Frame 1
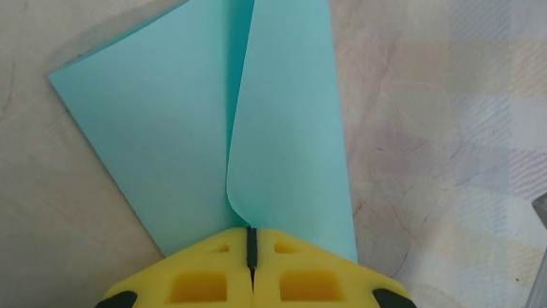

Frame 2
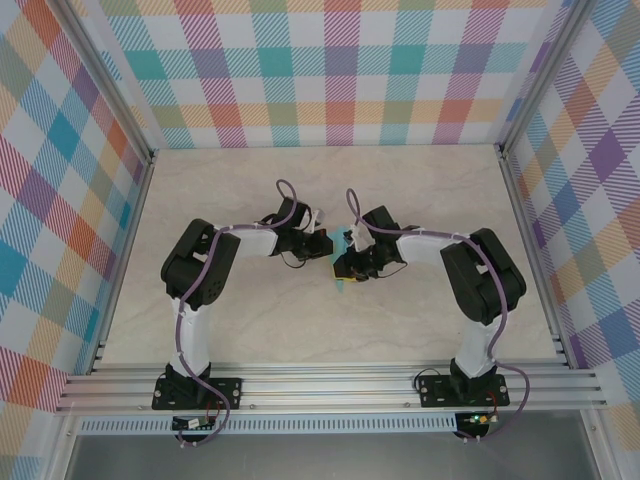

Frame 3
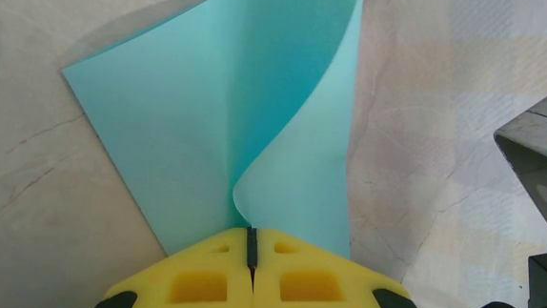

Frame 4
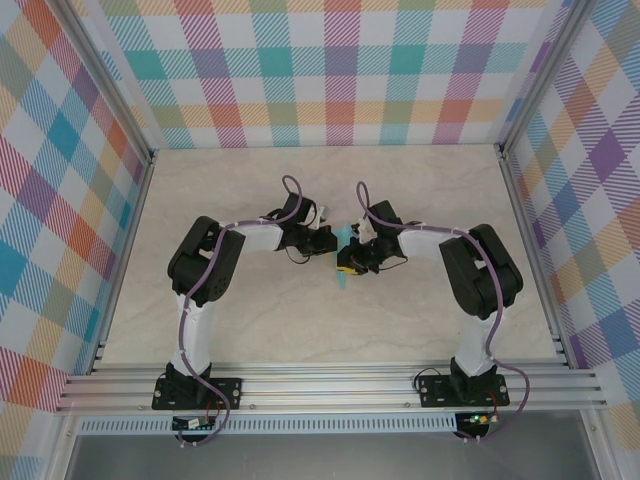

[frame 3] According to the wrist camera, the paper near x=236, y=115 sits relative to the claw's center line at 31 millimetres up.
